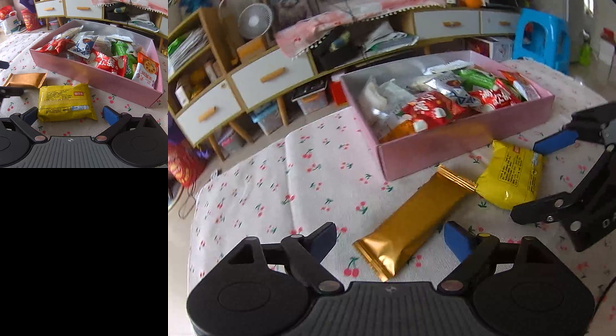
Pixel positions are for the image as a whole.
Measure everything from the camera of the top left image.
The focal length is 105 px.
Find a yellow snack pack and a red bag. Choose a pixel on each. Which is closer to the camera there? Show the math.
Yellow snack pack: pixel (65, 100), depth ≈ 14.3 cm
Red bag: pixel (30, 20), depth ≈ 117.2 cm
Comparison: 14.3 < 117.2
Closer: yellow snack pack
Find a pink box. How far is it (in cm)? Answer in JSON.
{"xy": [99, 81], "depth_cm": 16.1}
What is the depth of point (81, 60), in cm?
17.3
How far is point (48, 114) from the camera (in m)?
0.133
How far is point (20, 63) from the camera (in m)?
0.248
